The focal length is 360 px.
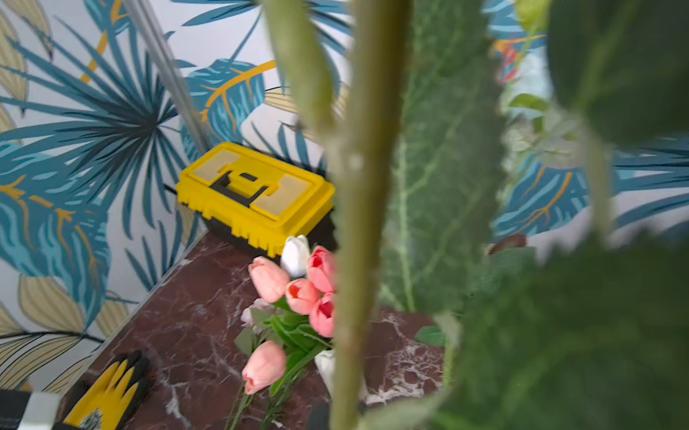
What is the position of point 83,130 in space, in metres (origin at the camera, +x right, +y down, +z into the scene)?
(-0.505, -0.153, 0.685)

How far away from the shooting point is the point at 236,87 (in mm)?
773

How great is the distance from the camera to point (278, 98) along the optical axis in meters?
0.744

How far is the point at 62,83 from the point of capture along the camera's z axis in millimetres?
640

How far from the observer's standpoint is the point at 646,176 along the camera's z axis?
532 mm

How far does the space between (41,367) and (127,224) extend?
30.1 centimetres

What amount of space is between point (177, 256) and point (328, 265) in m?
0.747

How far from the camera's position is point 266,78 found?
722 mm

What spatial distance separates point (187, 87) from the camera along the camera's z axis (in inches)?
32.98

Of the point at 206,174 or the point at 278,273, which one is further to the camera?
the point at 206,174

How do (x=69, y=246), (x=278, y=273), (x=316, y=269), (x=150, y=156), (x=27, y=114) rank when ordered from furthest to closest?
(x=150, y=156), (x=69, y=246), (x=27, y=114), (x=278, y=273), (x=316, y=269)

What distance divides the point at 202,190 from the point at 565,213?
0.695 meters

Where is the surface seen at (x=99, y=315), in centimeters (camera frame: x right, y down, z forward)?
(-54.1, 20.6, 78.6)

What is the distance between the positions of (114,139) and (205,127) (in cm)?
21.4

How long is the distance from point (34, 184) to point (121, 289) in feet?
0.941

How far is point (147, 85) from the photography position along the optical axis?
30.88 inches

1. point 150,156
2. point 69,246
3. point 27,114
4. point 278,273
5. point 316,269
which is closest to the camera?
point 316,269

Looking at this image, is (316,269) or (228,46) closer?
(316,269)

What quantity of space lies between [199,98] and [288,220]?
41.0 centimetres

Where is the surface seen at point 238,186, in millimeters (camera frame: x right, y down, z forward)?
(-220, -56, 741)

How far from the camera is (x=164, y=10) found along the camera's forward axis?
0.720 m

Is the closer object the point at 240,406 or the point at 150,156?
the point at 240,406

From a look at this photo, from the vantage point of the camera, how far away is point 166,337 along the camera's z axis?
0.732 m
